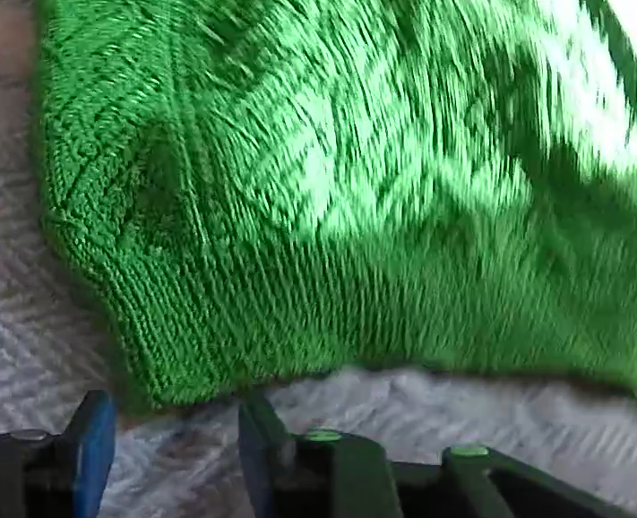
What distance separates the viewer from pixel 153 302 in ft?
0.707

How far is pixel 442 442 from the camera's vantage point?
23.4 centimetres

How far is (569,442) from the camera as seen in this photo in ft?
0.847

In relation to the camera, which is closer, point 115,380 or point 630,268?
point 115,380

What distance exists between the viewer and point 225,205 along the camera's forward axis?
24.4 centimetres

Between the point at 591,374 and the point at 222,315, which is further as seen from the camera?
the point at 591,374

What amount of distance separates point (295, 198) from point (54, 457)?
177mm

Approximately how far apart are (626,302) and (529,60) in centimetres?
15.2

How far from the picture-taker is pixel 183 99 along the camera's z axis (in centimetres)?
26.3

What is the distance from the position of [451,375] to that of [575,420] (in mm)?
64

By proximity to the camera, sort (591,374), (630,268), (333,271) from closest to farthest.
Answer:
(333,271), (591,374), (630,268)

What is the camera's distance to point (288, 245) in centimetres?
24.6

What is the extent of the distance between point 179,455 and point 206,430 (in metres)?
0.012

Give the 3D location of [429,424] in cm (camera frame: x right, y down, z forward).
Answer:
(4.1, 5.8, 23.7)

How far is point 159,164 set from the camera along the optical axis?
24.3cm

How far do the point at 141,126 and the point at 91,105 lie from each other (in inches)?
0.83

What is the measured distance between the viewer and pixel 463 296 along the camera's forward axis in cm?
26.4

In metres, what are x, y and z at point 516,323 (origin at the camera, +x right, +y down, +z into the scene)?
(0.082, 0.026, 0.270)

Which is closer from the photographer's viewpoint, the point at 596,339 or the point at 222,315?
the point at 222,315

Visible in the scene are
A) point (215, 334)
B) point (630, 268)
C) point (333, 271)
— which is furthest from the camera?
point (630, 268)

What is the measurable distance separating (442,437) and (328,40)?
0.189 meters

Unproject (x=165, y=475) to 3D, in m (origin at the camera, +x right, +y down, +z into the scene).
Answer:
(-0.045, 0.066, 0.195)

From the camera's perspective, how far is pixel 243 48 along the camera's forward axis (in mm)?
289
